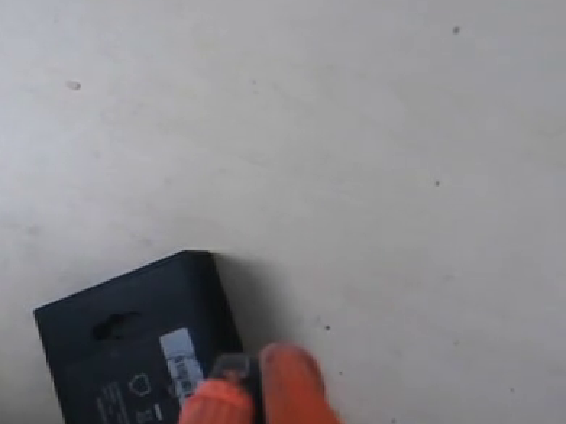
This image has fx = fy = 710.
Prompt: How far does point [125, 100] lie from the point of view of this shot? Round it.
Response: Approximately 9 inches.

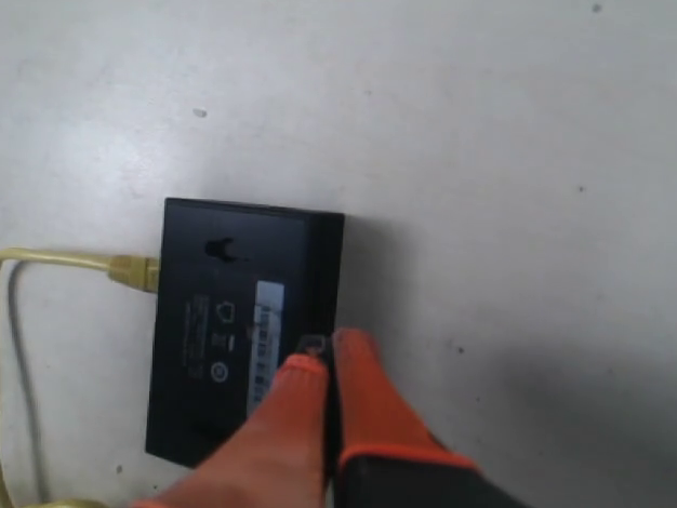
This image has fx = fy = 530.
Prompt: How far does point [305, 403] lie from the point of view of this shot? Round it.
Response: Approximately 3 inches.

